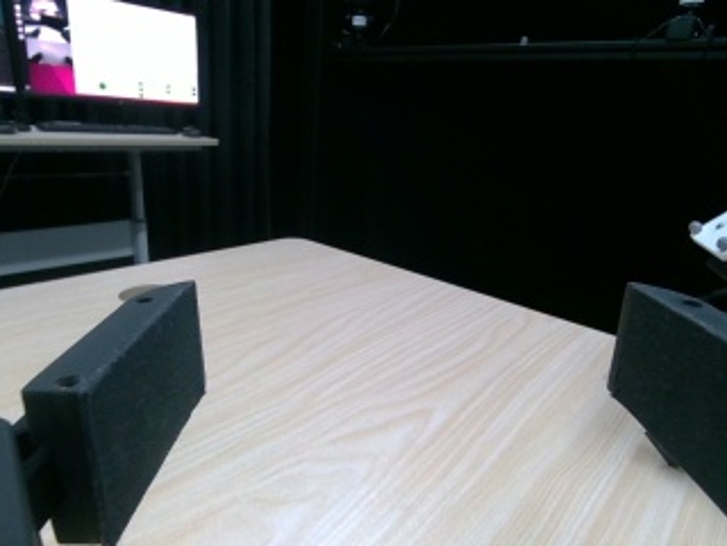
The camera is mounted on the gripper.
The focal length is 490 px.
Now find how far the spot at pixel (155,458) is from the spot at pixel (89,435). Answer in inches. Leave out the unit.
0.8
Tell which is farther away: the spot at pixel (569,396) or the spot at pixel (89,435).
spot at pixel (569,396)
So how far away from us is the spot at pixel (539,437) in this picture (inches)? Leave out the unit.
11.2
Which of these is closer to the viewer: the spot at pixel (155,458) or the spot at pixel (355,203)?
spot at pixel (155,458)
